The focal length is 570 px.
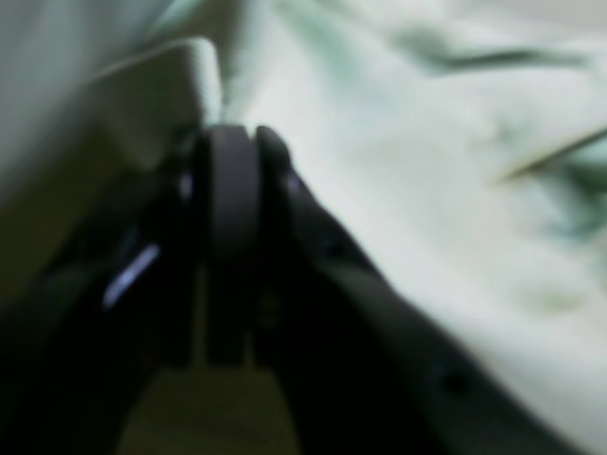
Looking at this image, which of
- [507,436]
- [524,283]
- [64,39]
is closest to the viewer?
[507,436]

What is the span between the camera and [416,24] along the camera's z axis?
27.3 cm

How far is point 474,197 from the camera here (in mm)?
289

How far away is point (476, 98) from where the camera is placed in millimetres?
293

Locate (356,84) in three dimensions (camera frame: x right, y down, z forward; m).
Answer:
(0.022, -0.063, 0.255)

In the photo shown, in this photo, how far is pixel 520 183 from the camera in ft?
1.008

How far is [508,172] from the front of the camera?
0.991 ft

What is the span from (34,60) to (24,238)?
0.206 feet

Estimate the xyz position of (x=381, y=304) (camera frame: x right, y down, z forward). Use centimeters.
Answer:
(1.0, 1.0, 7.8)

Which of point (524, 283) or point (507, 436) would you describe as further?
point (524, 283)

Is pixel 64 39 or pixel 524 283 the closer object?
pixel 64 39

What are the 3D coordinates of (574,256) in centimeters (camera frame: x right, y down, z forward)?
(13.9, 1.5, 32.6)

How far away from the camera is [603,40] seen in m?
0.389

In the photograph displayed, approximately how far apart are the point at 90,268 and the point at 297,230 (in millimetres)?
33

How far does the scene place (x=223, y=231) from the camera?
103 mm

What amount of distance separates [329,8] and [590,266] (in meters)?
0.197

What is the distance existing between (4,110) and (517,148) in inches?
9.53

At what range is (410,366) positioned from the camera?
0.068 metres

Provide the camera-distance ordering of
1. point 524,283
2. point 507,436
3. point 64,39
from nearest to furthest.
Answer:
point 507,436 → point 64,39 → point 524,283

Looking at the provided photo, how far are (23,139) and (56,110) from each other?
1.6 centimetres

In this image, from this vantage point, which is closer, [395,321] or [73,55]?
[395,321]

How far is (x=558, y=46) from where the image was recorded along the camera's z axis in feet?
1.095

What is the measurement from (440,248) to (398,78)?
0.080 meters
